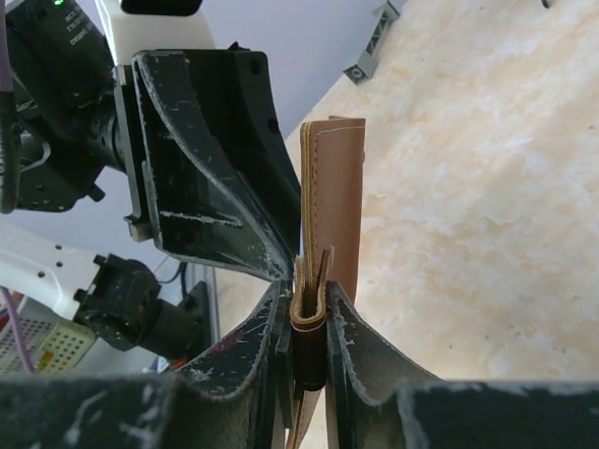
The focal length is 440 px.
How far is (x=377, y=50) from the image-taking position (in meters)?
0.63

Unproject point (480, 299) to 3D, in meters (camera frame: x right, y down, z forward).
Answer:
(0.122, 0.050, 0.288)

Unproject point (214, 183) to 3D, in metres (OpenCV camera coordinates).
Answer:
(-0.039, -0.019, 0.203)

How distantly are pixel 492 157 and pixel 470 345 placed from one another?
159 millimetres

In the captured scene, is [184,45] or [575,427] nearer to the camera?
[575,427]

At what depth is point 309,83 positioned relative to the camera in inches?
29.20

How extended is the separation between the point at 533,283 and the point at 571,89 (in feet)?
0.54

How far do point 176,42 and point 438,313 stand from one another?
0.786ft

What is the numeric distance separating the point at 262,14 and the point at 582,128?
52.4cm

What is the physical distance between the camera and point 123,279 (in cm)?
50.2

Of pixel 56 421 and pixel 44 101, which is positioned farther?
pixel 44 101

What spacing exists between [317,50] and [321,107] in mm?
103

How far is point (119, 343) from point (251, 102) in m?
0.39

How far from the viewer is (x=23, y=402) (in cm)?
3.3

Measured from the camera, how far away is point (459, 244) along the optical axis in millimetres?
328

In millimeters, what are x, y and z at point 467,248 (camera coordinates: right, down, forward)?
(124, 18, 319)

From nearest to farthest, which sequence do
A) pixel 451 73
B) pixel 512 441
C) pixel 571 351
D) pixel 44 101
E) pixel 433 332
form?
pixel 512 441 → pixel 571 351 → pixel 44 101 → pixel 433 332 → pixel 451 73

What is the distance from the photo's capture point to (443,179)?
0.38 meters

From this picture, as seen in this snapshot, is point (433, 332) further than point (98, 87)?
Yes

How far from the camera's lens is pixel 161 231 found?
232 millimetres

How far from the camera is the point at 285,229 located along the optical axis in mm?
223

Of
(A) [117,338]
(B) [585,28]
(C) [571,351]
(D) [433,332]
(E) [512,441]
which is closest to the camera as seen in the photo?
(E) [512,441]

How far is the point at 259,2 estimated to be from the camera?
670mm
